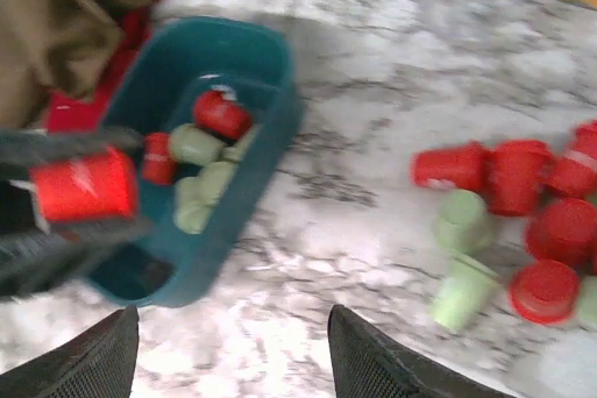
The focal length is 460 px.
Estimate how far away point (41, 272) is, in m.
0.220
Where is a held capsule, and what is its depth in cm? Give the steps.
Location: (84, 184)
Edges: (34, 192), (134, 182)
Span in pixels = √((134 − 34)² + (192 − 182)²) = 100 px
True span ≈ 4.4 cm
Distance = focal length × true span / span in pixels = 460 × 4.4 / 100 = 20.2 cm
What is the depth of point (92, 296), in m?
0.443
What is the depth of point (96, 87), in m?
0.469
